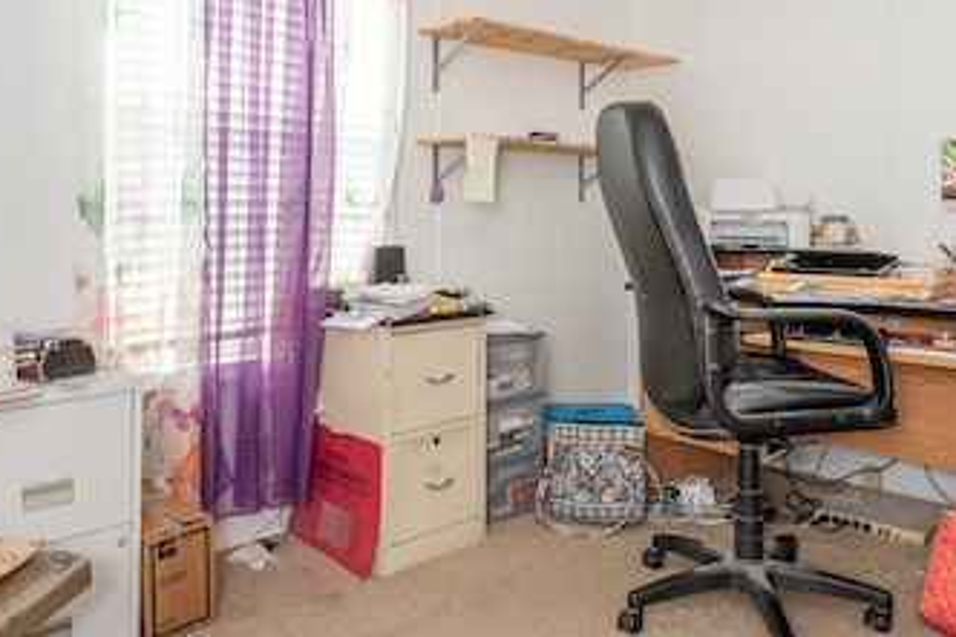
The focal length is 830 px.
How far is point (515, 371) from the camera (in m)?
2.906
